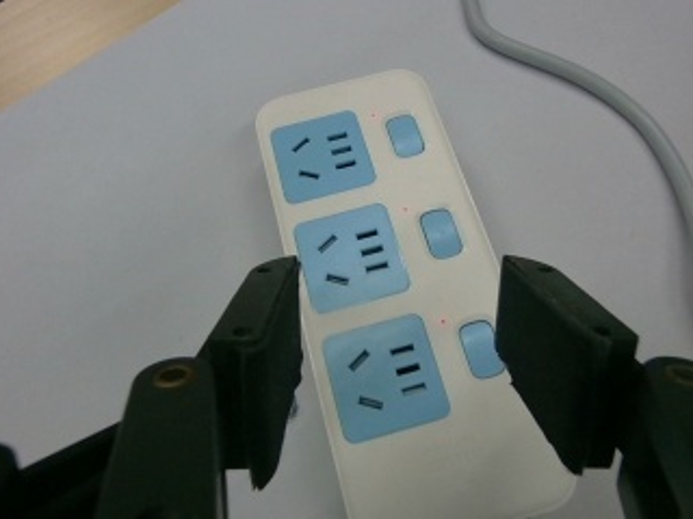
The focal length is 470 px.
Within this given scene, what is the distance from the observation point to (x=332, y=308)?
0.522 feet

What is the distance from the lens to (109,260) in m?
0.203

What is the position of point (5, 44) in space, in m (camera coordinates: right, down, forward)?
(-0.197, -0.125, 0.277)

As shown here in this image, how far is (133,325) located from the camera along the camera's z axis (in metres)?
0.193

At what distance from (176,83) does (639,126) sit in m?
0.221

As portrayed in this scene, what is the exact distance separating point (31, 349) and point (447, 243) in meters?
0.170

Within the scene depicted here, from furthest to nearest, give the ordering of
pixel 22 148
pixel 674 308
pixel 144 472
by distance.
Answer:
pixel 22 148 > pixel 674 308 > pixel 144 472

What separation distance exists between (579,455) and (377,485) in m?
0.080

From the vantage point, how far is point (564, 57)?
0.747 ft

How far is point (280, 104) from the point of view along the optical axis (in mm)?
189

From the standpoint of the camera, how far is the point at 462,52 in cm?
23.0

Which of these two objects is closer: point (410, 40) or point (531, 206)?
point (531, 206)

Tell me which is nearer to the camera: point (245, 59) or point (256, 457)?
point (256, 457)

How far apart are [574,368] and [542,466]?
0.266ft

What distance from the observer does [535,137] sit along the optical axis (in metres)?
0.212

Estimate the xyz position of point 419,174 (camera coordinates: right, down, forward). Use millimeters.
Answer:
(27, -32, 174)

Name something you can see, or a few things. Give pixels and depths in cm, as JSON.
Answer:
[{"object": "white table", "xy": [66, 269], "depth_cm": 20.3}, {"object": "small blue switch", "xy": [440, 232], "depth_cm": 16.6}, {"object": "white power strip", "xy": [395, 269], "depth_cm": 16.2}]

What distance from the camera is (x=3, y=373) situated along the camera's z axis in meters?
0.190
